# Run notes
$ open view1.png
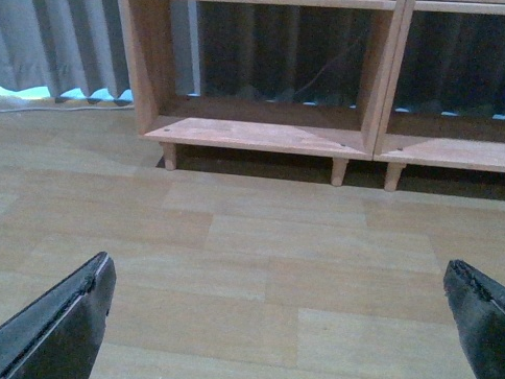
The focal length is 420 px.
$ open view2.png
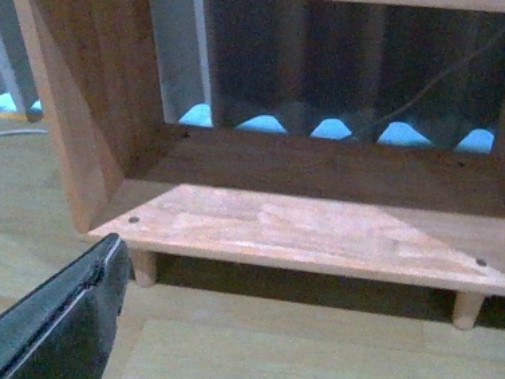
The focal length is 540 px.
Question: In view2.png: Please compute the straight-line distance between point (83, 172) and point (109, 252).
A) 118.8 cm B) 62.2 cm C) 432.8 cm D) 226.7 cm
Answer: B)

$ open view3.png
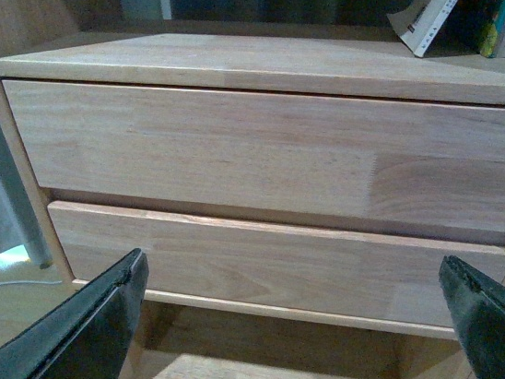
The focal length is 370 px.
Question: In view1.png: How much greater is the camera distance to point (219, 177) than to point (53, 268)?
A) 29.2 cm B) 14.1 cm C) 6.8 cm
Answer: A)

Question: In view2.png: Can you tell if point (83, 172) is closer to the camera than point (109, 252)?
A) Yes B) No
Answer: B)

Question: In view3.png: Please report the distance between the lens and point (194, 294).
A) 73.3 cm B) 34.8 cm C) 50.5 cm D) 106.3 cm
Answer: C)

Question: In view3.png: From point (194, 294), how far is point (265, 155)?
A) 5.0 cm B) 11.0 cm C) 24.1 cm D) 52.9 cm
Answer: C)

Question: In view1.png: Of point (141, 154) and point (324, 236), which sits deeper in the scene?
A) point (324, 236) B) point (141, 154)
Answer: B)

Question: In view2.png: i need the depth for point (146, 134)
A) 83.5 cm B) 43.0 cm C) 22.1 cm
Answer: A)

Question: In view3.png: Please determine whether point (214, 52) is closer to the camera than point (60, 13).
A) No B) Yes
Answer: B)

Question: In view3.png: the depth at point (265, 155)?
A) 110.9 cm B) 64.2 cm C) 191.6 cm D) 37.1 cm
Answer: D)

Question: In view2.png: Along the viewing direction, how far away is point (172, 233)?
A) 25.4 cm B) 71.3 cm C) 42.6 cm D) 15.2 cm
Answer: B)

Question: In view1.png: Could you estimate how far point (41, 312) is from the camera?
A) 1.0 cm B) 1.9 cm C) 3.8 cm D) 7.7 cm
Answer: D)

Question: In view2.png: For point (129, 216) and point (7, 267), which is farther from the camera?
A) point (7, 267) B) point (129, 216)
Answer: A)

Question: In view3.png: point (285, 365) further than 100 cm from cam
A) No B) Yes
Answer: A)

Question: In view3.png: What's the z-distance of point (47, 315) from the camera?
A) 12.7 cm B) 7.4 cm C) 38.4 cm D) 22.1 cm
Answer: B)

